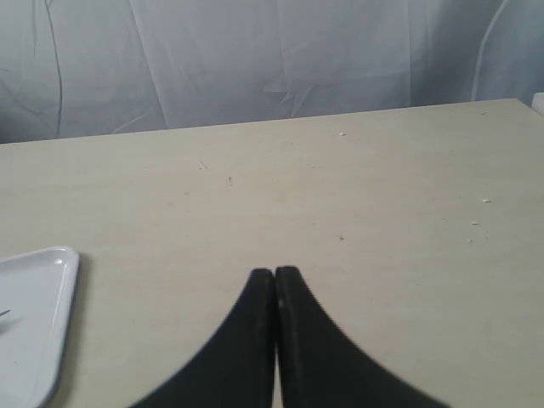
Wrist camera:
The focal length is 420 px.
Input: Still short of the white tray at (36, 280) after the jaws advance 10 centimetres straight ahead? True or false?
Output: true
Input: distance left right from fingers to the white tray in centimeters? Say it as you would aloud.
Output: twenty-three centimetres to the left
